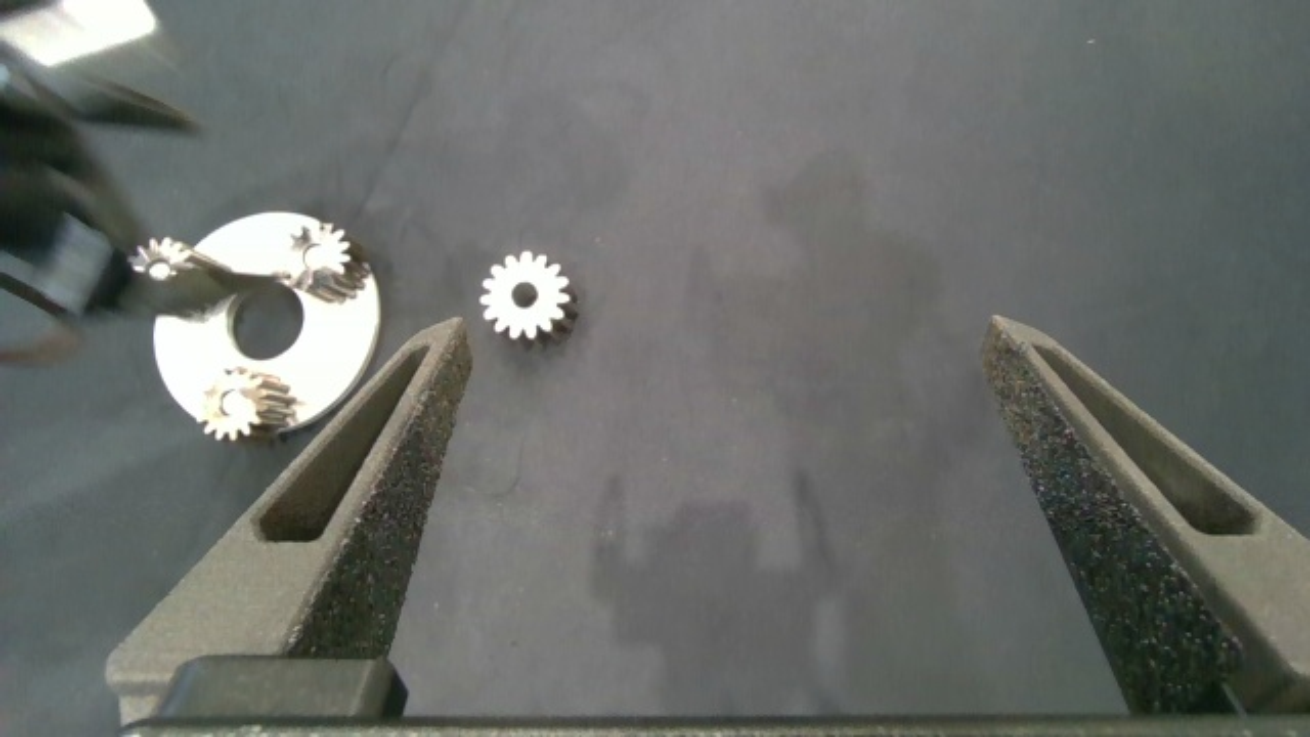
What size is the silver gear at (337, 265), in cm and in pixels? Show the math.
True size ≈ 4.5 cm
Edge pixels: (293, 250), (367, 275)
Apparent size = √((367 - 293)² + (275 - 250)²) = 78 px
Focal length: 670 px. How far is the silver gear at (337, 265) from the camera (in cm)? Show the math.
Distance = focal length · true size / apparent size = 670 · 4.5 / 78 = 38.7 cm
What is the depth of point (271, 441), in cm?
39.5
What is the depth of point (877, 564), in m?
0.366
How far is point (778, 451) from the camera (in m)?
0.379
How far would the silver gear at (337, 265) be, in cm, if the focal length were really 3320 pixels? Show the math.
Distance = focal length · true size / apparent size = 3320 · 4.5 / 78 = 191.5 cm
